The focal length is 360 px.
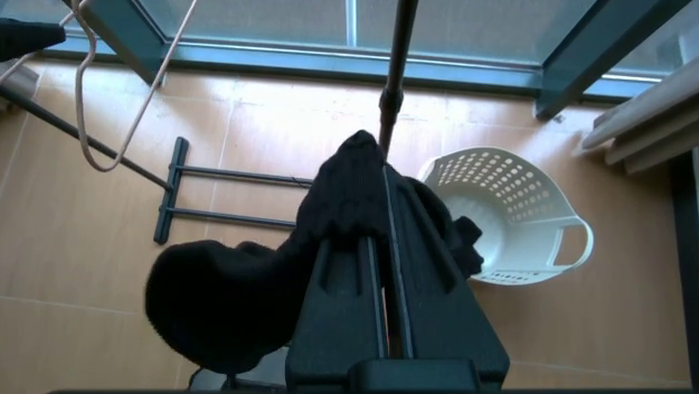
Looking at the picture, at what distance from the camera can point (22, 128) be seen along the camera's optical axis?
4.575 feet

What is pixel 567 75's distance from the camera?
116.5 cm

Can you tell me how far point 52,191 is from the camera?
4.368ft

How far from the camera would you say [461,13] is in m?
1.129

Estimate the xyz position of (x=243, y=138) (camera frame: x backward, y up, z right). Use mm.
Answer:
(-1365, 221, -400)

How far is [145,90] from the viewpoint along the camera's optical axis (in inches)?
56.14

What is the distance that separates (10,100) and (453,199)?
119.8 centimetres

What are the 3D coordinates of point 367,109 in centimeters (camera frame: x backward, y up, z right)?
(-137.6, 33.2, 6.8)

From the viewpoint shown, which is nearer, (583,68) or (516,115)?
(583,68)

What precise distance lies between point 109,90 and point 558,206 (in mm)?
1651

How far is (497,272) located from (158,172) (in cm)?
123.2

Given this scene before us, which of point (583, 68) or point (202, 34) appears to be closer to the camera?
point (583, 68)

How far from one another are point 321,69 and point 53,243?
115.7 cm

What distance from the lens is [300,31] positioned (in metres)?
1.288

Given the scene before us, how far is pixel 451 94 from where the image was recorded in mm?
1385

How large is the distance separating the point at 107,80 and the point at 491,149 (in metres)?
1.470

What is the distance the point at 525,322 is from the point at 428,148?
0.675 metres

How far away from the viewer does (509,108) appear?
1371mm

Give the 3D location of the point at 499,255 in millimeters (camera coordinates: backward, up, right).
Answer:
(-1213, -196, 499)

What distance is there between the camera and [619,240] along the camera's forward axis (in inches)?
49.27

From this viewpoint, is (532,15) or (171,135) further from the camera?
(171,135)
